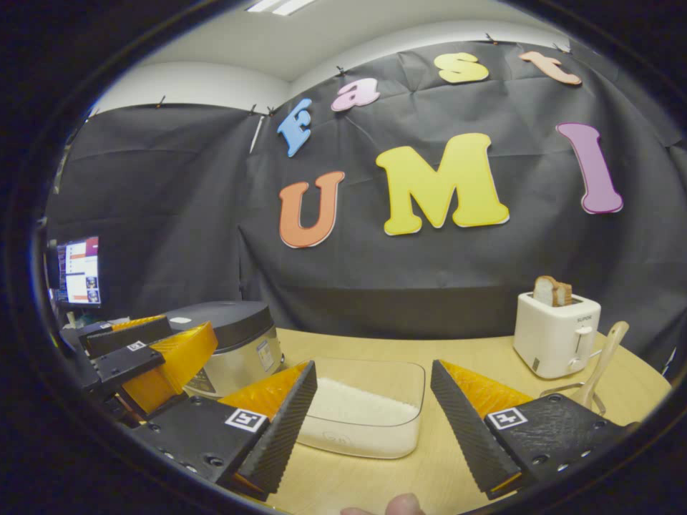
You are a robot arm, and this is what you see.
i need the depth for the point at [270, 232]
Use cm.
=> approximately 110.0 cm
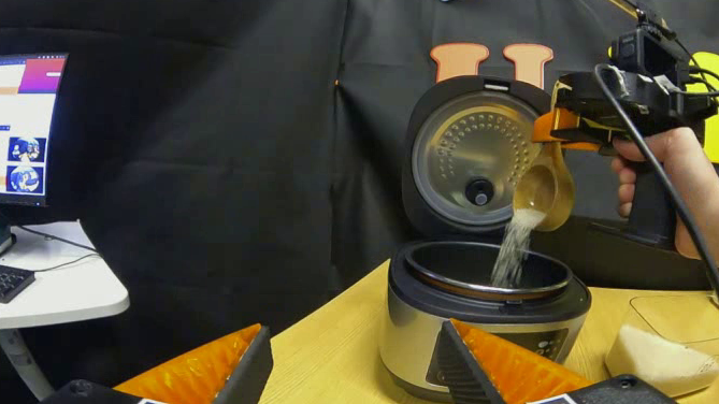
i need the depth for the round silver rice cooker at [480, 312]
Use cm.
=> approximately 25.6 cm
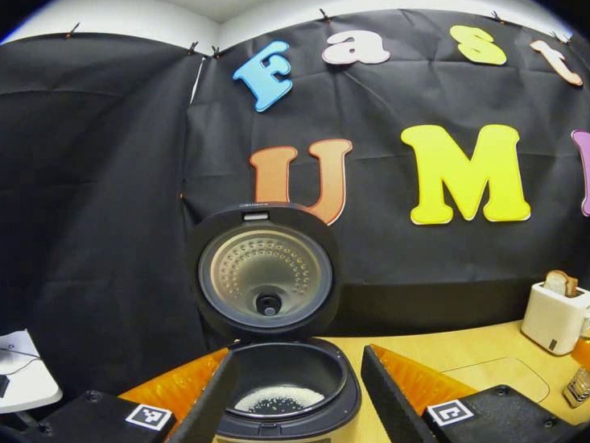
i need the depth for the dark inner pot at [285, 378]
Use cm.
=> approximately 33.2 cm
